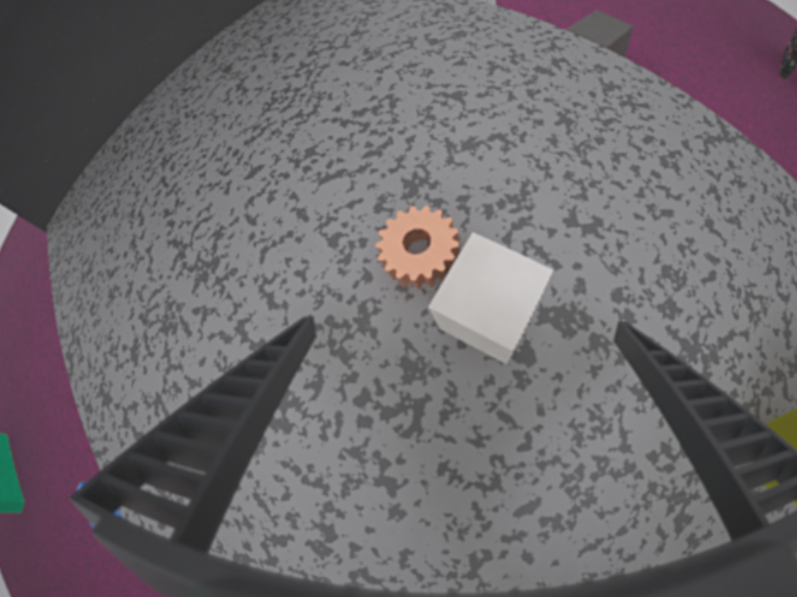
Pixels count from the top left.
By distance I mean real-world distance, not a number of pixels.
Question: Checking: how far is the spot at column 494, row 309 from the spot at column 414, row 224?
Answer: approx. 8.0 centimetres

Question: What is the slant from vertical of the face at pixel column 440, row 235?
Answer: approx. 89°

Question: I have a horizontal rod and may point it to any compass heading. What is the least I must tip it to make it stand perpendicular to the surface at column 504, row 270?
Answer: approx. 90°

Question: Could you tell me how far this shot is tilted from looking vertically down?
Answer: approx. 22°

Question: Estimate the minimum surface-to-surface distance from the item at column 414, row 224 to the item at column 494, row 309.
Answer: approx. 1.0 centimetres

